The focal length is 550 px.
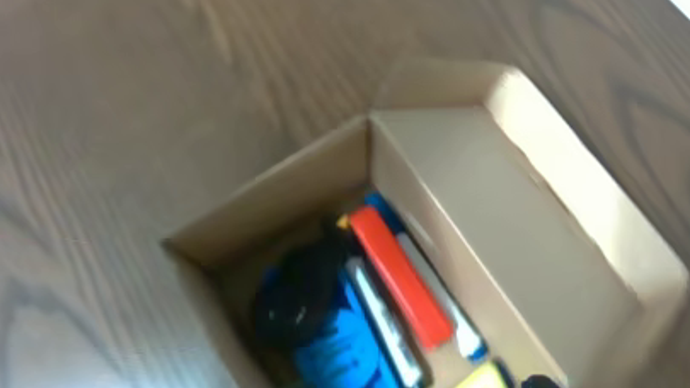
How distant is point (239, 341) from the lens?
35.1 cm

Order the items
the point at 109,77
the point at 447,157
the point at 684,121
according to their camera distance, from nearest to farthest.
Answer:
the point at 447,157, the point at 684,121, the point at 109,77

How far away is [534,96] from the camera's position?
1.300 feet

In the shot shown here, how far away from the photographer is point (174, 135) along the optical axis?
0.45 metres

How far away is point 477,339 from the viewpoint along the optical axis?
1.194 ft

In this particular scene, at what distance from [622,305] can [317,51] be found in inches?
11.99

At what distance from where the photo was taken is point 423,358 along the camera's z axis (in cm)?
37.3

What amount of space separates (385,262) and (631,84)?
0.26m

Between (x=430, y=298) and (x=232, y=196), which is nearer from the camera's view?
(x=232, y=196)

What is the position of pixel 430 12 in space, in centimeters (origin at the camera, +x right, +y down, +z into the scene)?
(7.4, -15.4, 47.2)

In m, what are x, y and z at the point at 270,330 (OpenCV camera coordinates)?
(-0.045, 0.085, 0.346)

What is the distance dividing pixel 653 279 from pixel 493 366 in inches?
4.97

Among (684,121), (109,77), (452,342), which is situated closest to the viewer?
(452,342)

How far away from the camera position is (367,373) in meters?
0.35

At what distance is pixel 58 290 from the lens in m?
0.41

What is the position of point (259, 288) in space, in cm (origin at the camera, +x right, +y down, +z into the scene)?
(-5.4, 6.2, 37.0)

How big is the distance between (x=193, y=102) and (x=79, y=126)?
0.09 meters

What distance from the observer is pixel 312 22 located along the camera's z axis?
474 mm

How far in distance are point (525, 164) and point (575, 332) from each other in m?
0.14

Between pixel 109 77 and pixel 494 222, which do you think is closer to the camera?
pixel 494 222

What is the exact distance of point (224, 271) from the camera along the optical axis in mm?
400

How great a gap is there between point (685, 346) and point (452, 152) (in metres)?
0.22

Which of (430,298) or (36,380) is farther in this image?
(36,380)
